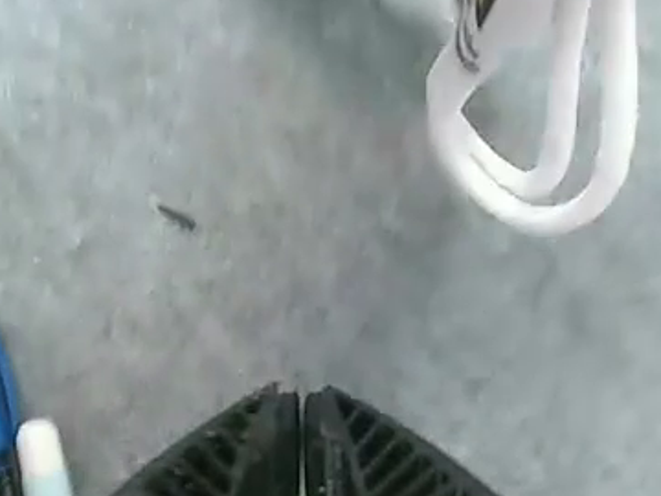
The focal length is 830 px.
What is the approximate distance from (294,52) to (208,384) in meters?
0.109

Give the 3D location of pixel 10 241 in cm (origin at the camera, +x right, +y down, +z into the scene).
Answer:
(-9.2, -0.2, 24.7)

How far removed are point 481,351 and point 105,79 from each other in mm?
144

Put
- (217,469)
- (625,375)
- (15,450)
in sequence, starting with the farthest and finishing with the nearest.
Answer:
(625,375) → (15,450) → (217,469)

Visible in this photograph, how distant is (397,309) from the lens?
0.859 ft

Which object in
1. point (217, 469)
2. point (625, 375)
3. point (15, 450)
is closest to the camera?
point (217, 469)

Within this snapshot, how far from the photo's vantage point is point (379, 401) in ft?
0.838

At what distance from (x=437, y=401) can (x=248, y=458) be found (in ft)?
0.494

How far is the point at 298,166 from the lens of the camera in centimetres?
26.6

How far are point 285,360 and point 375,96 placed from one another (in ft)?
0.299

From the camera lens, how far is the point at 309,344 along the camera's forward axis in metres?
0.255

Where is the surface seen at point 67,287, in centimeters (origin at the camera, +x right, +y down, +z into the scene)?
(-7.7, 1.2, 24.7)

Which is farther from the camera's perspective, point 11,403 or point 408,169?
point 408,169

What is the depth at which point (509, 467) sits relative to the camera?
258 millimetres

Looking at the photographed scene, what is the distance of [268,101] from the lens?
26.8 cm

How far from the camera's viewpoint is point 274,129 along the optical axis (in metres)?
0.267

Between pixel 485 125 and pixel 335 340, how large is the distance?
0.088m

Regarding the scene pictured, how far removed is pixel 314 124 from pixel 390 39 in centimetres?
3.9

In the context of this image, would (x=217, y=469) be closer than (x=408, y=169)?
Yes

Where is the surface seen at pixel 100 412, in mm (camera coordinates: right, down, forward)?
(-66, 47, 241)

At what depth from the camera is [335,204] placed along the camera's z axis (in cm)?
26.5

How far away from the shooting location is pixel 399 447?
11.9cm
